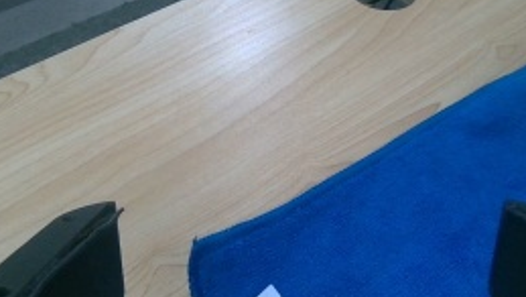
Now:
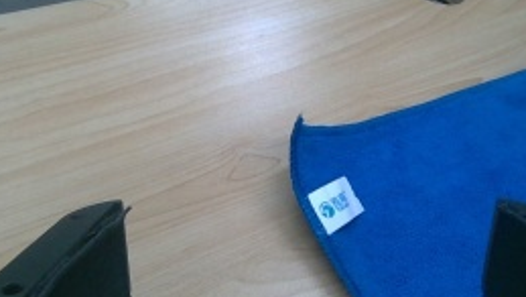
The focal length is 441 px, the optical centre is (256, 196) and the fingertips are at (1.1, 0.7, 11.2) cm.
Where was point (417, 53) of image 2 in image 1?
[362, 84]
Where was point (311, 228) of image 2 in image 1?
out of view
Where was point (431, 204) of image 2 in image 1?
out of view
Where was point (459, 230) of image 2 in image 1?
out of view
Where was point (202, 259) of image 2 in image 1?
out of view
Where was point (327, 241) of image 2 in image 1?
out of view
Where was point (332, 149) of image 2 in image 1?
[254, 250]
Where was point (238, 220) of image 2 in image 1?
out of view
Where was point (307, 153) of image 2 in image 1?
[219, 271]
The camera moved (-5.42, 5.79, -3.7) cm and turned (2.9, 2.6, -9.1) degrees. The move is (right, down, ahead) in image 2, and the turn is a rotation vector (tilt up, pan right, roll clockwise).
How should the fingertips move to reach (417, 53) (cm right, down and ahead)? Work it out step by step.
Same point in image 1: (362, 84)
Lens distortion: small
Without the rotation = (362, 84) rotated by (-2.9, -2.6, 9.1) degrees = (354, 125)
Shift in y = 125 - 53 = 72 px
Pixels from centre = 125 - 196 = -71 px
Depth = (focal length × move down - pixels from centre × move ahead) / shift = (441 × 5.79 - (-71) × (-3.7)) / 72 = (2553.39 - 262.7) / 72 = 2290.69 / 72 = 31.8 cm
Right of the camera = (x - centre x) × depth / focal length = (417 - 256) × 31.8 / 441 = 11.6 cm
Down from the camera = (y - centre y) × depth / focal length = (53 - 196) × 31.8 / 441 = -10.3 cm
Offset = (right, down, depth) - fingertips = (11.6, -10.3, 31.8) - (1.1, 0.7, 11.2) = (10.5, -11.0, 20.6) cm
If I closed now, would that point be between the fingertips? no
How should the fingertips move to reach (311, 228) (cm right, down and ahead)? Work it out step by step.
Same point in image 1: out of view, so can't triangulate
Estimated depth ≈ 19.9 cm
Right of the camera = (x - centre x) × depth / focal length = (311 - 256) × 19.9 / 441 = 2.5 cm
Down from the camera = (y - centre y) × depth / focal length = (228 - 196) × 19.9 / 441 = 1.4 cm
Offset = (right, down, depth) - fingertips = (2.5, 1.4, 19.9) - (1.1, 0.7, 11.2) = (1.4, 0.7, 8.7) cm
If I closed now, would that point be between the fingertips? no
